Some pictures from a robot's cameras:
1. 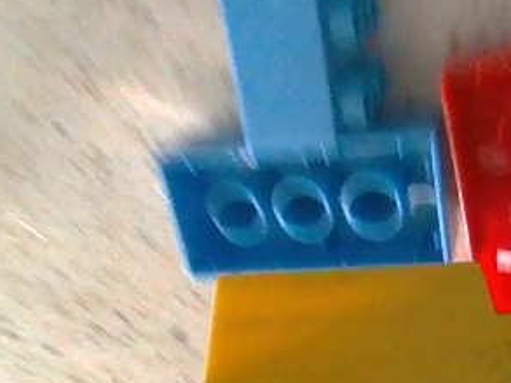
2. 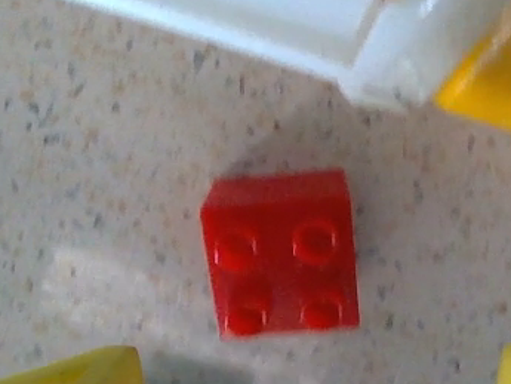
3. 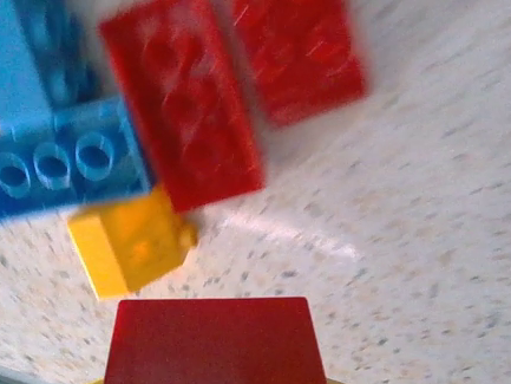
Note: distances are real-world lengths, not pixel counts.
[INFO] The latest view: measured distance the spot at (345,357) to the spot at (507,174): 4 inches.
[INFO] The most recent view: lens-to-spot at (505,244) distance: 7 inches.
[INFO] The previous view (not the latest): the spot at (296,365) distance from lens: 6 inches.
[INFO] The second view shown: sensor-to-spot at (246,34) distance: 4 inches.
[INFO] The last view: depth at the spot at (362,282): 7 inches.
